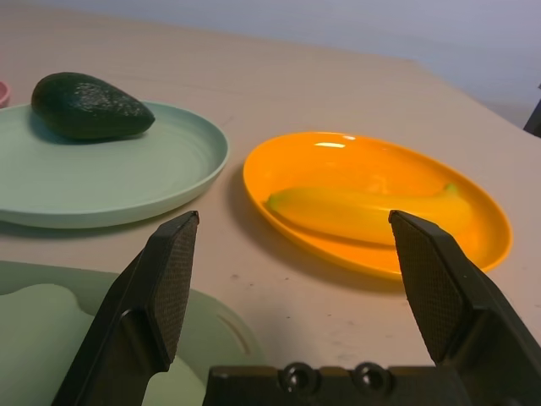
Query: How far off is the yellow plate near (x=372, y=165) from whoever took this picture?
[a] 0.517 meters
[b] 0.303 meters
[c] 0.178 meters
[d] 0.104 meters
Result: b
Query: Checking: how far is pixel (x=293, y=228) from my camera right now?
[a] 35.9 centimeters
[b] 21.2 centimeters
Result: b
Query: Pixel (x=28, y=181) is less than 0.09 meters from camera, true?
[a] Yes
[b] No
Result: b
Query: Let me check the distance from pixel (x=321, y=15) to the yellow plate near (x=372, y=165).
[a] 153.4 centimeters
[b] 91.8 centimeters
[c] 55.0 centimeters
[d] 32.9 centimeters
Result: c
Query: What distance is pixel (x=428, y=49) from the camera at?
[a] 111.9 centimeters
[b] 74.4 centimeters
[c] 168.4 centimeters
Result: b
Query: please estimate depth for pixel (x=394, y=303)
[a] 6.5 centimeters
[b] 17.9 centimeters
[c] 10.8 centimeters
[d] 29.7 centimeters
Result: b
